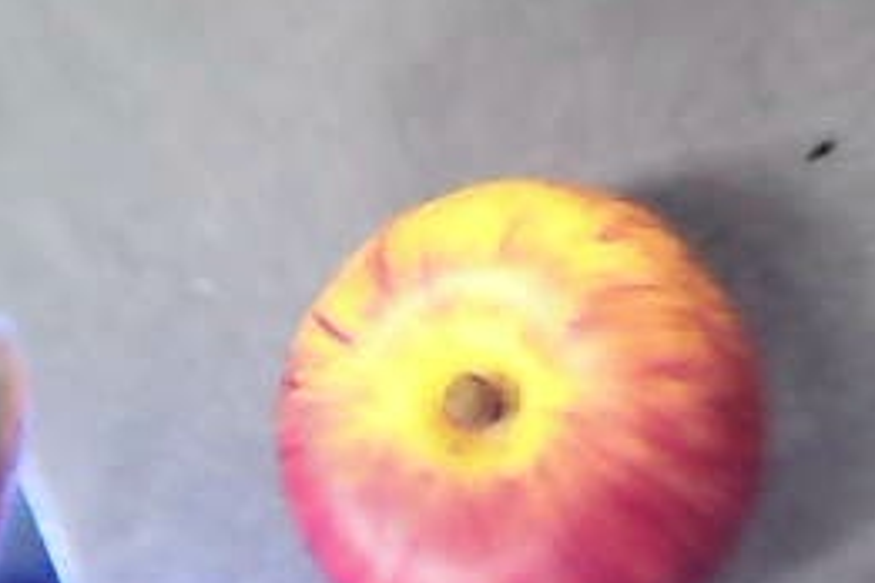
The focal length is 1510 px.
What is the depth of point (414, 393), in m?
0.204
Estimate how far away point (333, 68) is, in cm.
28.5
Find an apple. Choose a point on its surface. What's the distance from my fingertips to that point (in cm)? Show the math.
Where the fingertips would meet: at (551, 377), depth ≈ 13.4 cm
Apple: at (521, 420), depth ≈ 20.0 cm
Forward = object depth - fingertip depth = 20.0 - 13.4 = 6.6 cm
Right of the fingertips ≈ -0.4 cm
Down from the fingertips ≈ 1.8 cm
Total distance = √(forward² + right² + down²) = √(6.6² + (-0.4)² + 1.8²) = 6.9 cm
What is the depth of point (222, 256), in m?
0.278
